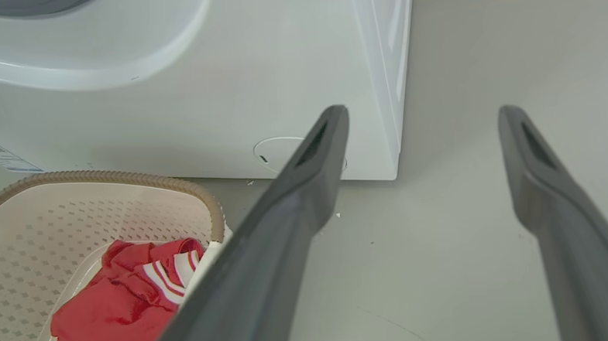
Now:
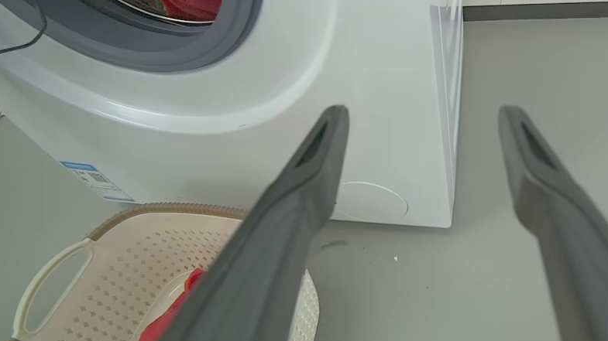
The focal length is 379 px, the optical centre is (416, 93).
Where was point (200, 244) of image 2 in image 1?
[118, 215]
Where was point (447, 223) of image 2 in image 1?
[392, 175]
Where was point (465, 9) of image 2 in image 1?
out of view
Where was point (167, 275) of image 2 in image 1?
[83, 250]
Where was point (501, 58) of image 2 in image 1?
out of view
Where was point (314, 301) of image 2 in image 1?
hidden
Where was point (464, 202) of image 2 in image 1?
[410, 153]
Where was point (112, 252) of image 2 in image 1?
[8, 230]
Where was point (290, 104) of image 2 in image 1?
[184, 50]
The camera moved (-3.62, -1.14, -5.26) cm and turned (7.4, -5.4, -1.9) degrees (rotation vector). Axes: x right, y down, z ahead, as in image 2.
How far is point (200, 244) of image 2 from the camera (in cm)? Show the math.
In image 1: (118, 215)
Lens distortion: too large to triangulate
Estimated depth ≈ 52.5 cm
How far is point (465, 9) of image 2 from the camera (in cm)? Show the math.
In image 1: out of view, so can't triangulate
Estimated depth ≈ 98.9 cm
